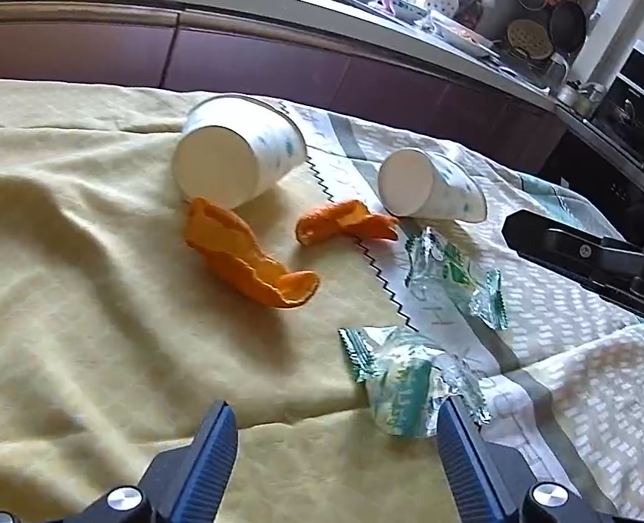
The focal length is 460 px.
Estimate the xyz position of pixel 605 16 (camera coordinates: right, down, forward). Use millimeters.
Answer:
(1260, -1138, 1561)

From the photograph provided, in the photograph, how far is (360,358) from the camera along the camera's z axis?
0.214 meters

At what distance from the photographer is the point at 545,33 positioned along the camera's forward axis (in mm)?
1690

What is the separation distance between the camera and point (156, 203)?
0.245 m

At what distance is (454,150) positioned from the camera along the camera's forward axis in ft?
1.657

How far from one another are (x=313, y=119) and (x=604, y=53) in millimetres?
1910

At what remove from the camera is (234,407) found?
16.6cm

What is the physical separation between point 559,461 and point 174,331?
0.697 ft

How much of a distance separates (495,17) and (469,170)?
1596 mm

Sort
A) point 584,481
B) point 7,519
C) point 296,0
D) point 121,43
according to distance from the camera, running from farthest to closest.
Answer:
point 296,0, point 121,43, point 584,481, point 7,519

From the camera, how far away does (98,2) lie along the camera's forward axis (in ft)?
1.449

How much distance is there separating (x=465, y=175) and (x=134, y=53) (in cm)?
44.2

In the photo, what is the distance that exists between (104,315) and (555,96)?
198.0cm

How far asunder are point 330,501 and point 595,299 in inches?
14.80

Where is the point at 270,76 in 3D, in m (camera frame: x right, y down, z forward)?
(-0.083, -0.296, 0.685)

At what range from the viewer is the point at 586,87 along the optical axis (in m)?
1.690

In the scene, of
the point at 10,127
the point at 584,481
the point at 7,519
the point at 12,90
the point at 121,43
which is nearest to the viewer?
the point at 7,519

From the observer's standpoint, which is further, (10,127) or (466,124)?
(466,124)

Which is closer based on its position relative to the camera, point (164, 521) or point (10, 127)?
point (164, 521)

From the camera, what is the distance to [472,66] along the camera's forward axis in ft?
3.247

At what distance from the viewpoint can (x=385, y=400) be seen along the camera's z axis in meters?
0.189

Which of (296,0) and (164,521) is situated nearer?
(164,521)

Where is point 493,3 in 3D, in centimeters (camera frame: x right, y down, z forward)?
(67.8, -105.9, 155.0)
